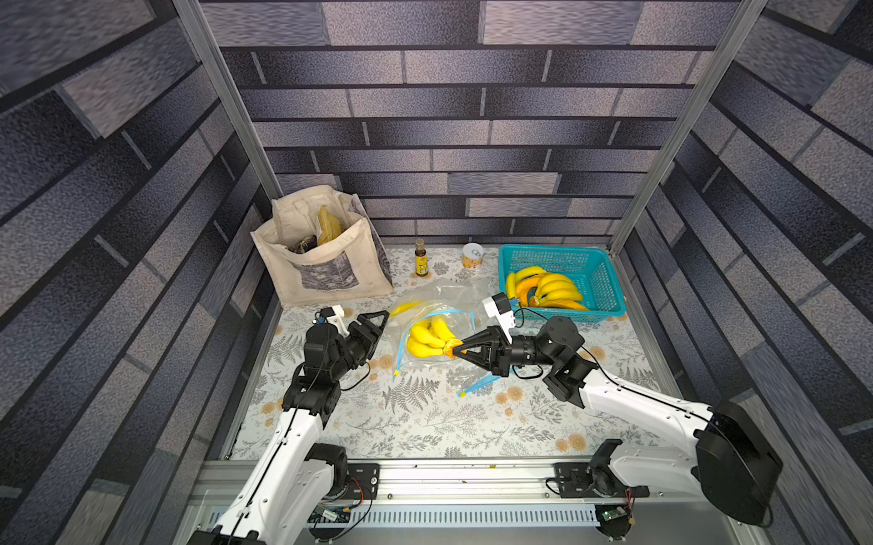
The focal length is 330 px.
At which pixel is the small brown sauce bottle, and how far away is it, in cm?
(421, 254), 107.5 cm
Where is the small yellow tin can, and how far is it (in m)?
(472, 252), 1.137 m
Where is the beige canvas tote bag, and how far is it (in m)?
(319, 245), 0.851 m
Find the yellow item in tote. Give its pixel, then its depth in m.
(331, 226), 0.969 m
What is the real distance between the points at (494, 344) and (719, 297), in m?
0.603
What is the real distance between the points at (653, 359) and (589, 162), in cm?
62.5
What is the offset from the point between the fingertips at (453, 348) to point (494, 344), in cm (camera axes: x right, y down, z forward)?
7.6, -1.3, -2.6
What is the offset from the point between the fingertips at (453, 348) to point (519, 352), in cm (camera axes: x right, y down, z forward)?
12.4, 0.4, -1.8
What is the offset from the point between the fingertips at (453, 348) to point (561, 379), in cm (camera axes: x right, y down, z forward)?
19.7, 4.8, -3.9
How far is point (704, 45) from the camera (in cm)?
77.3
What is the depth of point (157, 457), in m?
0.646
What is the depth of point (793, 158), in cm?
62.5
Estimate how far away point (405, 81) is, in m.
0.840
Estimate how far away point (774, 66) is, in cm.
66.9
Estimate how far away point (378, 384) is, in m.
0.905
